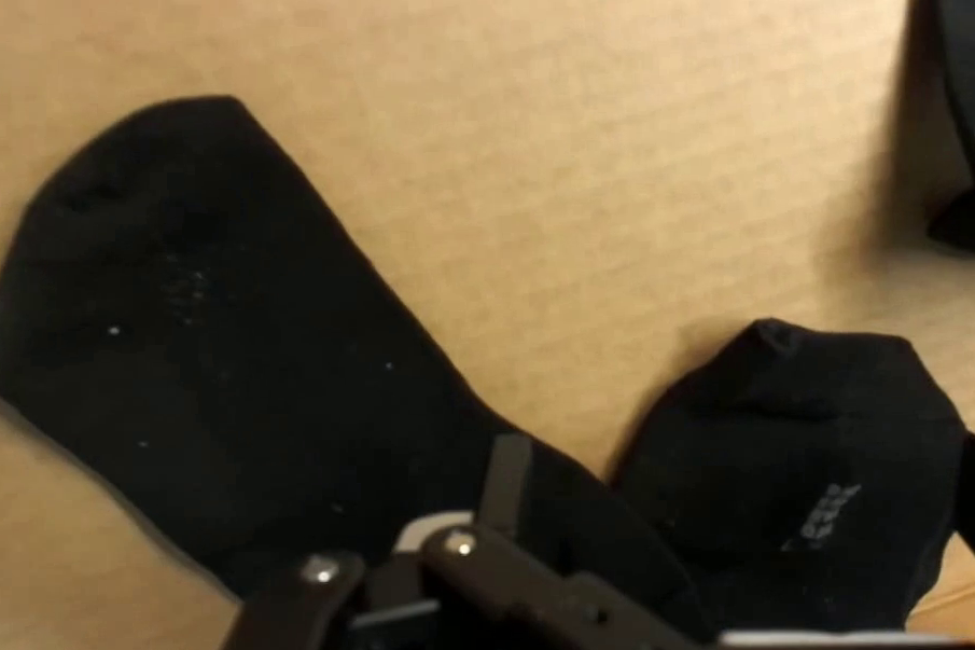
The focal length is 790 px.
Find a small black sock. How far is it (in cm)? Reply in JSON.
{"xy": [812, 431], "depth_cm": 19.6}
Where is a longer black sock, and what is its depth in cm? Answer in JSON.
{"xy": [252, 368], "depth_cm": 17.7}
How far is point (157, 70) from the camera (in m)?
0.164
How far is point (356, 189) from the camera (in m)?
0.178
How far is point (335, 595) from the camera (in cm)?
10.2
